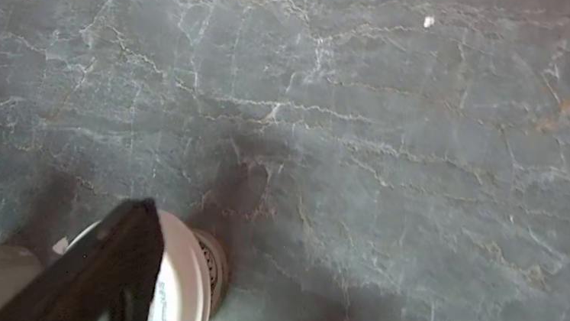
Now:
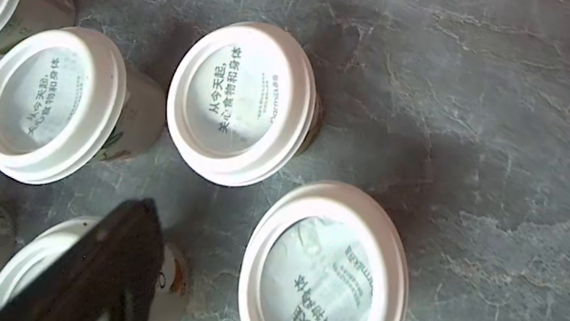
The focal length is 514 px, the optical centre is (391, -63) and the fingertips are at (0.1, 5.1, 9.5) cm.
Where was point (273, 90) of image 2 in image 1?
[161, 298]
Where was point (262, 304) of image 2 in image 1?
out of view
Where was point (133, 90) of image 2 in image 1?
out of view
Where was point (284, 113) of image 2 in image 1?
out of view
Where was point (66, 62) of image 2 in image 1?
out of view
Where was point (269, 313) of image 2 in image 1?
out of view
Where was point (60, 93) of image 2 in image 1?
out of view
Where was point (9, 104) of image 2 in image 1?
out of view
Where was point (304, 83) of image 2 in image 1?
[194, 290]
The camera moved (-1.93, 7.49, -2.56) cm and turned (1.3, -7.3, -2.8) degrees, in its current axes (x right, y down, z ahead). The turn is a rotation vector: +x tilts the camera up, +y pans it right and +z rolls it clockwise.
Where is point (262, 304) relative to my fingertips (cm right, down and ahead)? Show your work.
Match in image 1: out of view, so can't triangulate
Estimated depth: about 21.5 cm
Right of the camera: about -5.4 cm
Down from the camera: about 14.3 cm
From the fingertips = (right, down, depth) - fingertips = (-5.4, 14.3, 21.5) - (0.1, 5.1, 9.5) = (-5.5, 9.2, 12.0) cm
Between the fingers? no
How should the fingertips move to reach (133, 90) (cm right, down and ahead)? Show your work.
Match in image 1: out of view, so can't triangulate
Estimated depth: about 29.4 cm
Right of the camera: about -14.7 cm
Down from the camera: about 8.2 cm
From the fingertips = (right, down, depth) - fingertips = (-14.7, 8.2, 29.4) - (0.1, 5.1, 9.5) = (-14.8, 3.1, 19.9) cm
Between the fingers? no
